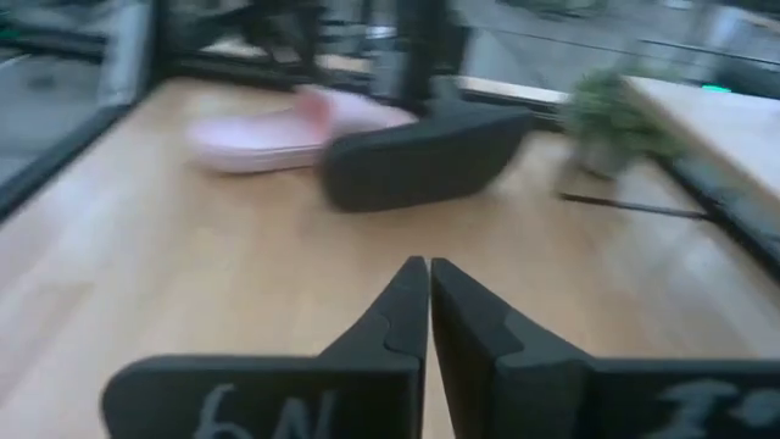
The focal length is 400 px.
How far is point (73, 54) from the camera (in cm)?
52.3
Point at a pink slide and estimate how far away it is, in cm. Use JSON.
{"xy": [274, 140], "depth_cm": 40.1}
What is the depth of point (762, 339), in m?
0.342
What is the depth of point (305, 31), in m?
0.399
